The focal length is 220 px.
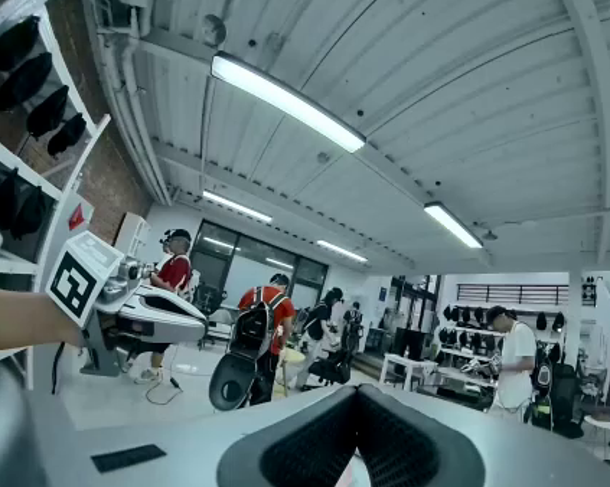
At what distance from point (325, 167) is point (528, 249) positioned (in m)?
3.542

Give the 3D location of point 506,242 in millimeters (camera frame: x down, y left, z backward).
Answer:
(-130, -3175, -2587)

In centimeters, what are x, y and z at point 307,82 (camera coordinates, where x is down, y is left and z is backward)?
(-132.2, 3.1, -165.9)

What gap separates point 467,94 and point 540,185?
1.312 meters

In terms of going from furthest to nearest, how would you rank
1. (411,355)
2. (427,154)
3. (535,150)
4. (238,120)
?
(411,355) → (238,120) → (427,154) → (535,150)

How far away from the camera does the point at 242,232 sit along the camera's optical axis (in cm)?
549.7

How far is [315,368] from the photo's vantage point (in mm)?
2693

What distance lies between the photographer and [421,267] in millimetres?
4525

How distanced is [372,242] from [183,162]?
374.6cm

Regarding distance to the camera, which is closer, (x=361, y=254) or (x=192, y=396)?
(x=192, y=396)

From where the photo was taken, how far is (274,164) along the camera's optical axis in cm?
303.0

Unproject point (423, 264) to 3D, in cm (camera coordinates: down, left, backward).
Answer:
(42.9, -268.9, -450.8)

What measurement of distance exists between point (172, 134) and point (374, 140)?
2.732 metres

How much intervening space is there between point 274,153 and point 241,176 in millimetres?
1054

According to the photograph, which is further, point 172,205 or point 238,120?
point 172,205

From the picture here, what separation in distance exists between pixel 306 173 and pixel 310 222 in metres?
1.161

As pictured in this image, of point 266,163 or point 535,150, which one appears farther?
point 266,163

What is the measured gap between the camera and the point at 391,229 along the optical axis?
3.783 m

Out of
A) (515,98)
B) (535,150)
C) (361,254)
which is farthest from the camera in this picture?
(361,254)

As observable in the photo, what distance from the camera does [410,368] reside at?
2611mm

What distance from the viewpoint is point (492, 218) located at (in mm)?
2285

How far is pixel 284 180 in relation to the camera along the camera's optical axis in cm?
336.7

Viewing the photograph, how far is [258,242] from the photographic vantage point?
553.8 cm
